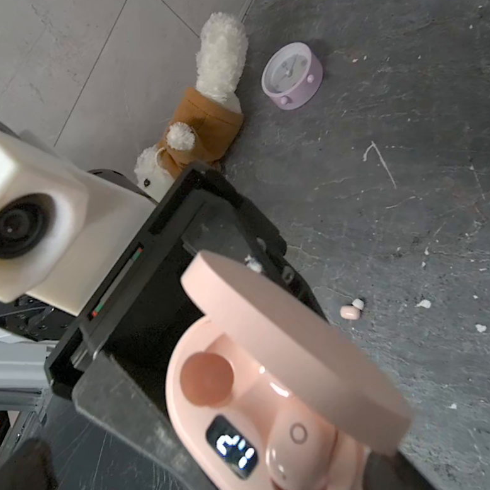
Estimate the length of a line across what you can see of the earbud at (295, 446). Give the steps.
Physical size ≈ 1.5 cm
Edges: (267, 441), (332, 453)
Apparent size = √((332 − 267)² + (453 − 441)²) = 66 px
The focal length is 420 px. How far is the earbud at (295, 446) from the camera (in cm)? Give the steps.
Distance = focal length × physical size ÷ apparent size = 420 × 1.5 ÷ 66 = 9.5 cm
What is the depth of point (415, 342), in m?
0.425
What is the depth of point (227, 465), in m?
0.109
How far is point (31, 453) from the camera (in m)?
0.085
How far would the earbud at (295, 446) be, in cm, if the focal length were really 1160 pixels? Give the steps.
Distance = focal length × physical size ÷ apparent size = 1160 × 1.5 ÷ 66 = 26.4 cm
